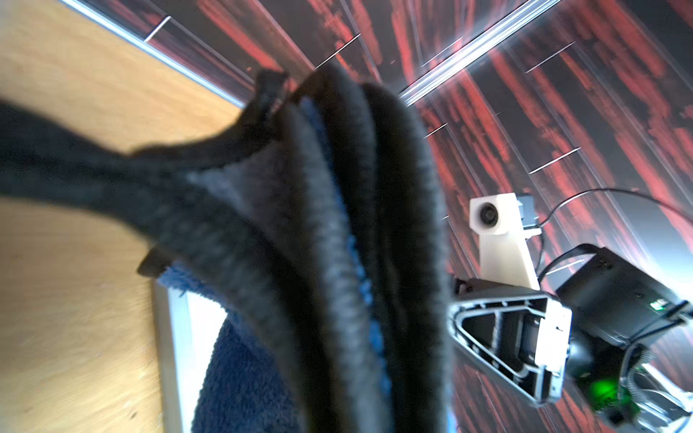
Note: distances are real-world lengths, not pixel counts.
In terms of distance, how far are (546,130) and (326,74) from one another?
0.748m

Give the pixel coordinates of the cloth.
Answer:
(244, 375)

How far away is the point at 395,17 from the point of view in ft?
1.608

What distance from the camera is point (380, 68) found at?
0.592 m

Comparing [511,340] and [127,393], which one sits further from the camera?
[127,393]

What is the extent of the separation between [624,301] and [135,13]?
1.972 feet

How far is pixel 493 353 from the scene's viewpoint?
0.510 feet

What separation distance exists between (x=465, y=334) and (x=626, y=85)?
76.9cm

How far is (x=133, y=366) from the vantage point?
0.619 ft

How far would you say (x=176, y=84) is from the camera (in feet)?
1.218

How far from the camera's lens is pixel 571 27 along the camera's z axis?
1.955 ft

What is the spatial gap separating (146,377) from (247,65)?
0.457m

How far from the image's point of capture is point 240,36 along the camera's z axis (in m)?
0.400

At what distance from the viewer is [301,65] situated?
49.4 centimetres

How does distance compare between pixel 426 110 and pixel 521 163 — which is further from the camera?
pixel 426 110

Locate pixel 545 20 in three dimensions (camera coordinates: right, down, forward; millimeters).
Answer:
(500, -468, 617)

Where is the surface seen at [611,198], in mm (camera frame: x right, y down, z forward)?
(594, -37, 549)

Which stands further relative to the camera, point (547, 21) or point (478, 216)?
point (547, 21)
